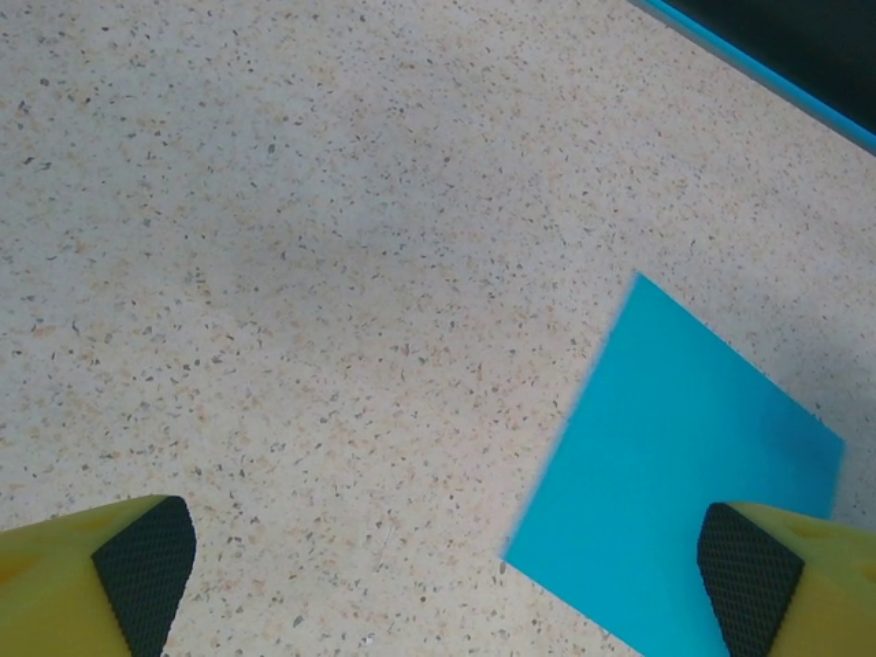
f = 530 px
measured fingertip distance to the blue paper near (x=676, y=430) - 0.26 metres
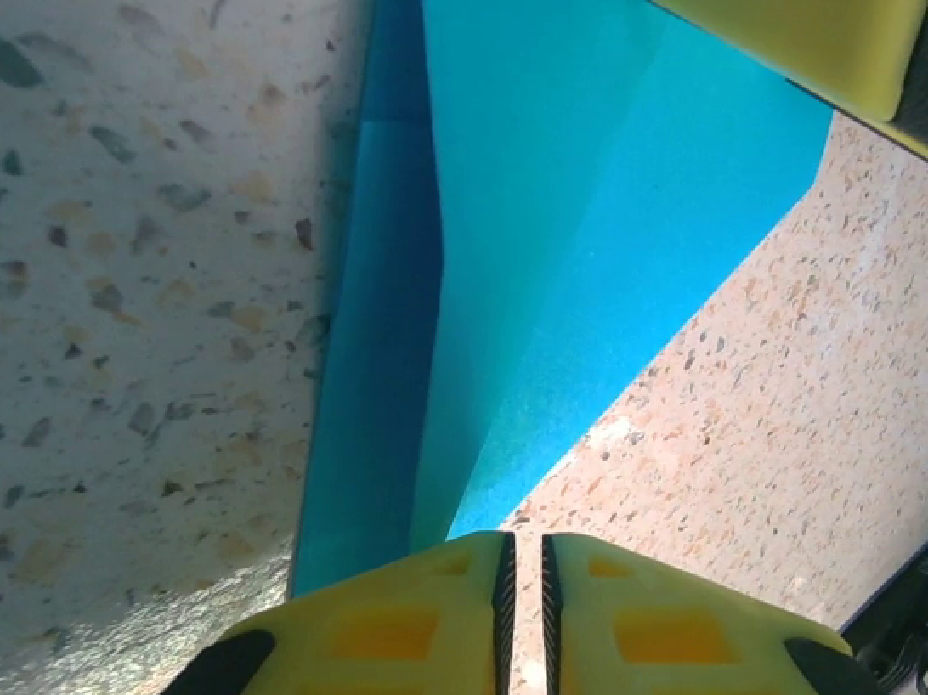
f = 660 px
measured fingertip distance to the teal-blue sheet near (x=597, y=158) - 0.06 metres
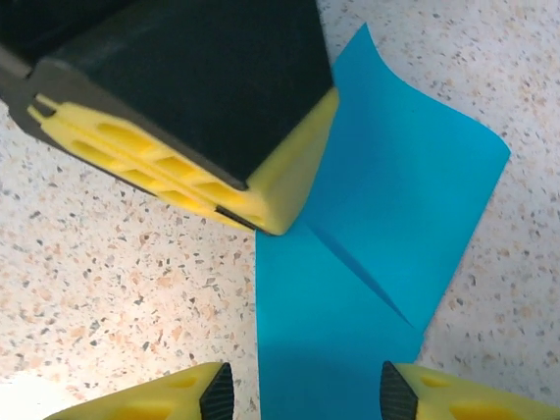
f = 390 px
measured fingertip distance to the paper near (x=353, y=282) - 0.06 metres
